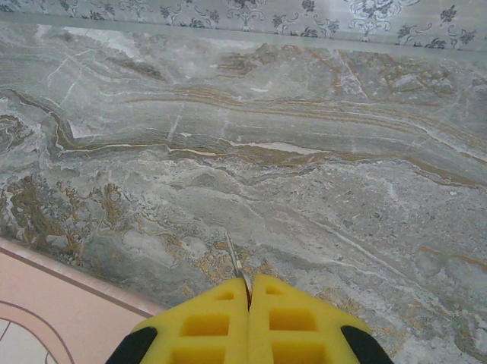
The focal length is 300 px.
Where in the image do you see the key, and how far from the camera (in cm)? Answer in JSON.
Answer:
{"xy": [234, 262], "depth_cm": 18.1}

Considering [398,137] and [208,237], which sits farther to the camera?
[398,137]

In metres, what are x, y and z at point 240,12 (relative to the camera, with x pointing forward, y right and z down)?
(0.282, -0.004, -0.163)

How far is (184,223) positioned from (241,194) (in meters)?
0.043

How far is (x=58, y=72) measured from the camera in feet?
0.880

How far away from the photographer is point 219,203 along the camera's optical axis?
0.201 metres

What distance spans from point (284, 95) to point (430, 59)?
0.422ft

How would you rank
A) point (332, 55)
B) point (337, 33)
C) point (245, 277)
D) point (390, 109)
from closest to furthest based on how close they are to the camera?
point (245, 277) → point (390, 109) → point (332, 55) → point (337, 33)

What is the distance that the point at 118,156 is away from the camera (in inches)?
8.81

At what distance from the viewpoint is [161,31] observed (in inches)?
11.17

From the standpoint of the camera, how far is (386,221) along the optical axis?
0.619ft

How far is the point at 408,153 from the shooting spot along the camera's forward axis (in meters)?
0.209

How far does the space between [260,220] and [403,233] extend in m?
0.090

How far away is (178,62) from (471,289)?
270 millimetres

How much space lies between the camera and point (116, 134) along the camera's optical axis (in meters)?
0.233

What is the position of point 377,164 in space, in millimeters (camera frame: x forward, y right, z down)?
(206, 93, -12)

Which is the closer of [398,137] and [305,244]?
[305,244]

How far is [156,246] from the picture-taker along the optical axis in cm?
19.2
